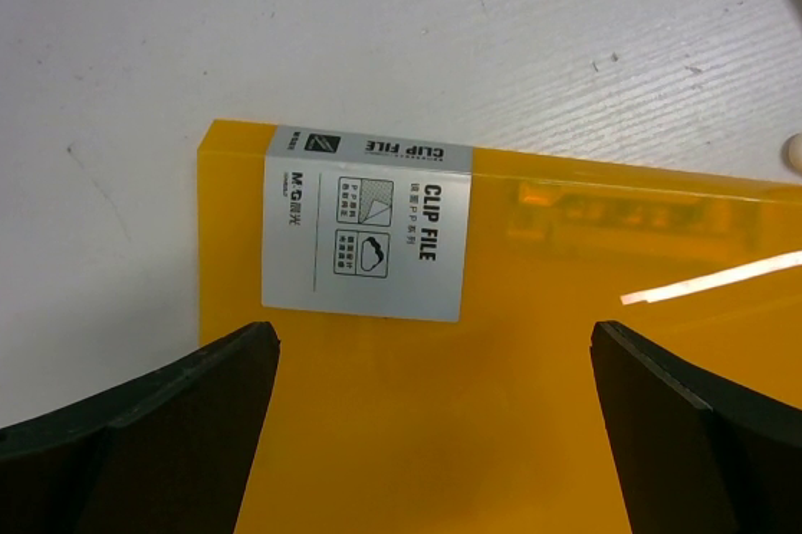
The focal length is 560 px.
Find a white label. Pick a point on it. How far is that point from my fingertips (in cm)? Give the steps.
Where the fingertips would meet: at (431, 333), depth ~ 14.9 cm
White label: at (365, 213), depth ~ 19.3 cm
Forward = object depth - fingertip depth = 19.3 - 14.9 = 4.4 cm
Right of the fingertips ~ -2.4 cm
Down from the fingertips ~ -3.6 cm
Distance = sqrt(forward**2 + right**2 + down**2) = sqrt(4.4**2 + (-2.4)**2 + (-3.6)**2) = 6.2 cm
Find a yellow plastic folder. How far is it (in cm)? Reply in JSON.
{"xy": [431, 471], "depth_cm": 21.6}
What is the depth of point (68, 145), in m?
0.201
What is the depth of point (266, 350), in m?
0.143
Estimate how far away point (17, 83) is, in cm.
19.8
